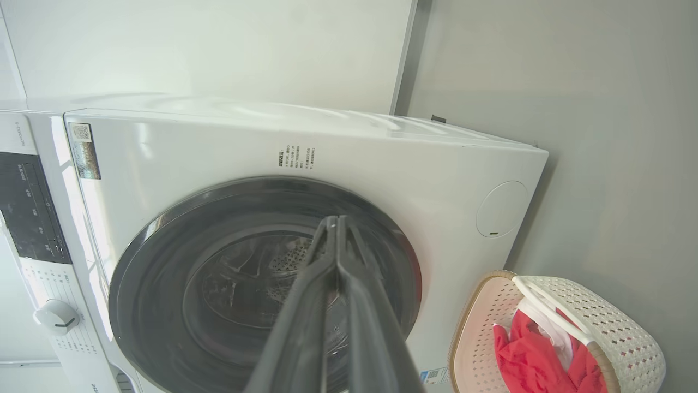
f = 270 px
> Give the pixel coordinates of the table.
not visible
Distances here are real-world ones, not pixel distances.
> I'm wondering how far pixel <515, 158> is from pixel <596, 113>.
137 mm
